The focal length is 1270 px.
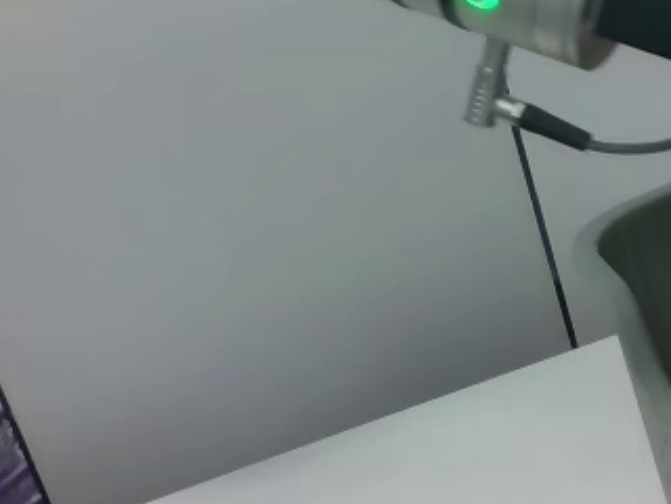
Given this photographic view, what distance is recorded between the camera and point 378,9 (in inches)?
31.76

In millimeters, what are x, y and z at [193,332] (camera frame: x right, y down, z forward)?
(-97, 55, 874)

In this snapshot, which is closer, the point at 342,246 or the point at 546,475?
the point at 546,475

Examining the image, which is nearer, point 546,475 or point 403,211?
point 546,475

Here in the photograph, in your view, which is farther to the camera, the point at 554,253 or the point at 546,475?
the point at 554,253

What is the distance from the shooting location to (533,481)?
0.694 m

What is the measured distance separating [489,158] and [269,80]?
0.513ft

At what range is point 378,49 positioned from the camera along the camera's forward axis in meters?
0.816

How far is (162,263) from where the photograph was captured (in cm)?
85.5

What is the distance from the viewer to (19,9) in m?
0.790

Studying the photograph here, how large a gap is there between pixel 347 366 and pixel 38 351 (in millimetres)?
211

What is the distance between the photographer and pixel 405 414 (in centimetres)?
80.9

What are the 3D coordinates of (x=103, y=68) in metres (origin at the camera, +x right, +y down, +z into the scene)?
(-0.147, -0.117, 0.807)

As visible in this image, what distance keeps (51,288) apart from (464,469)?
0.308 metres

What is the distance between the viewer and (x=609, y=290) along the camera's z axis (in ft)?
1.398

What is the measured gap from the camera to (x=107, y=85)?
2.658ft

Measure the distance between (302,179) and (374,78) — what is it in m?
0.082

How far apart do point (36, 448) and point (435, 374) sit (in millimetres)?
282

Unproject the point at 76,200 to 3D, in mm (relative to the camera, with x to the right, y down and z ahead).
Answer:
(-170, -34, 834)

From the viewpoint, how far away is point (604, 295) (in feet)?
1.399

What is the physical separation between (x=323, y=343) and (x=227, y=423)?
90 millimetres
